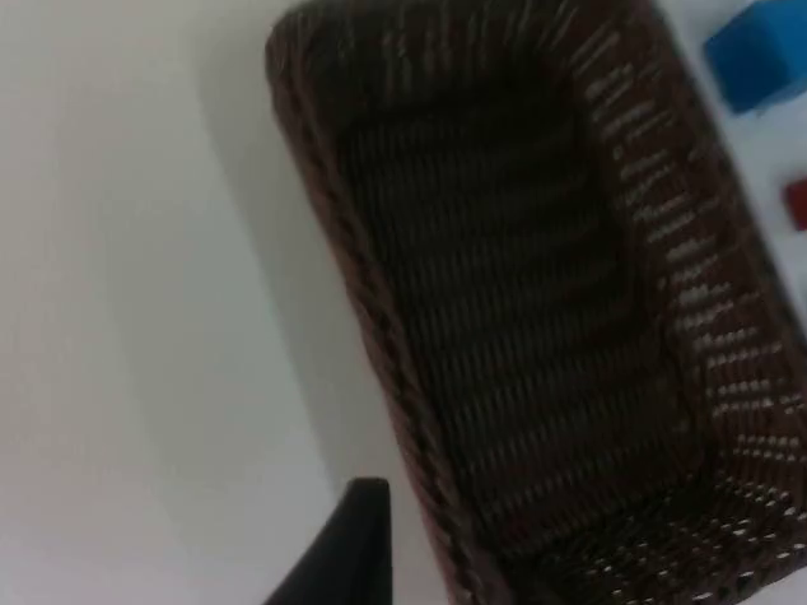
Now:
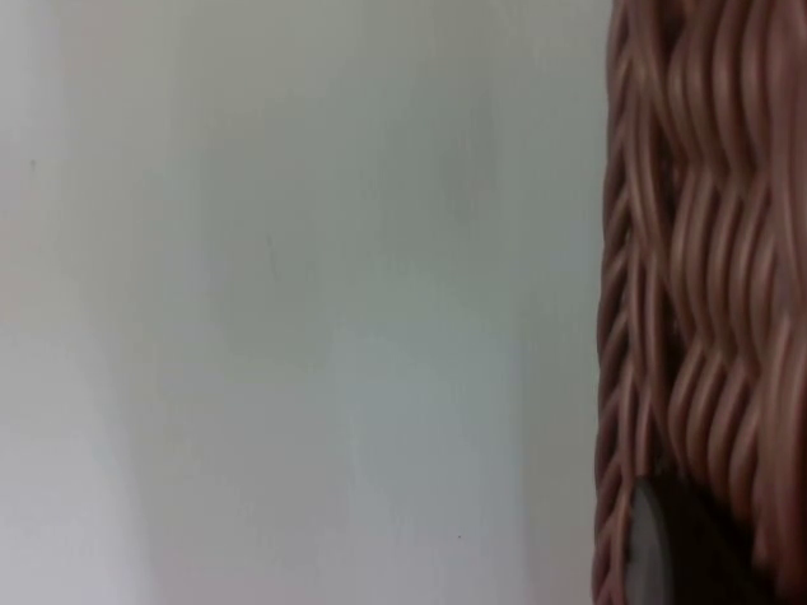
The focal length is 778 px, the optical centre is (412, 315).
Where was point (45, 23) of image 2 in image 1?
[261, 404]
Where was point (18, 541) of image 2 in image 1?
out of view
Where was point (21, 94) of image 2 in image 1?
[254, 440]
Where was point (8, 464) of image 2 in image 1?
out of view
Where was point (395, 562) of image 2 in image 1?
out of view
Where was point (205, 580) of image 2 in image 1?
out of view
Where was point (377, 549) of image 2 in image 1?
out of view
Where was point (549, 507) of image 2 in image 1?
out of view
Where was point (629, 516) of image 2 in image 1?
on the gripper
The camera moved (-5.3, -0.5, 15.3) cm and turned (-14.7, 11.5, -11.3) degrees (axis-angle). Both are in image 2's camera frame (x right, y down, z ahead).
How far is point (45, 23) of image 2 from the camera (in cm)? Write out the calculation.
Same point in image 1: (261, 404)
Lens distortion: small
Without the rotation = (261, 404) rotated by (14.7, -11.5, 11.3) degrees = (93, 153)
Disparity in y = 153 − 23 = 130 px
Pixels from centre = 153 − 315 = -162 px
Depth = (focal length × move down − pixels from centre × move ahead) / disparity = (778 × (-0.5) − (-162) × 15.3) / 130 = (-389 − (-2478.6)) / 130 = 2089.6 / 130 = 16.1 cm
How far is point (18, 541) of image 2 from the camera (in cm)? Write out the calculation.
Same point in image 1: out of view, so can't triangulate
Depth ≈ 17.5 cm
